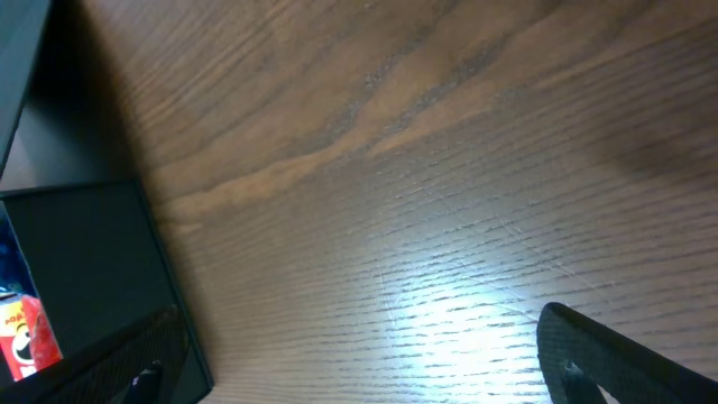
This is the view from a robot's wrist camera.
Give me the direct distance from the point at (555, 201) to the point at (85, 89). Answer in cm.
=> 34.2 cm
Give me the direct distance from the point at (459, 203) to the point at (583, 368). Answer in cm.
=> 9.3 cm
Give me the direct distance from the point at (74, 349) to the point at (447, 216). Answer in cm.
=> 24.1 cm
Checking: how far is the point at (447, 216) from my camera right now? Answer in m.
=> 0.161 m
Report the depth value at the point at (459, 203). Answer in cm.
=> 15.8 cm
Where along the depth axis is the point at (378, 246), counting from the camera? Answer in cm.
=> 18.3 cm
